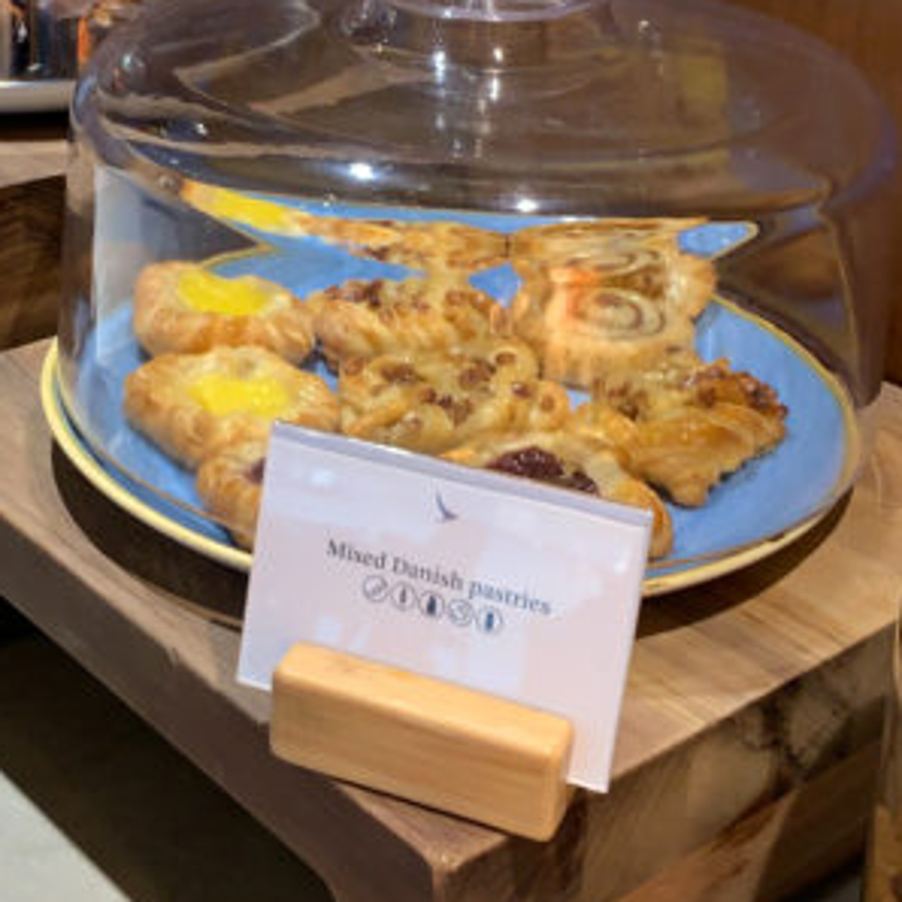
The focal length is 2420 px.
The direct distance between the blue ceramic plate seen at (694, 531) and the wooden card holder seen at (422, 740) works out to 13.8 centimetres.
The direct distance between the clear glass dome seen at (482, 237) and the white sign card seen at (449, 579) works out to 12.9 centimetres.
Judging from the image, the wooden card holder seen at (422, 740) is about 8.8 centimetres long.
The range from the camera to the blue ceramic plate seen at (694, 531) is 78.3 centimetres.
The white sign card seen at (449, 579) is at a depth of 70.6 centimetres.
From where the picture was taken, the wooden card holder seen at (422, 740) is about 69.5 centimetres away.
